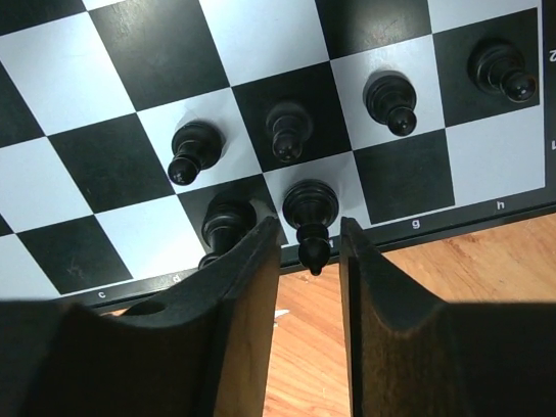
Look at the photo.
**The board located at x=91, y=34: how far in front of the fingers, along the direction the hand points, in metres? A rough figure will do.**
0.03m.

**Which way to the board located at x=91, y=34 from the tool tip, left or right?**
Left.

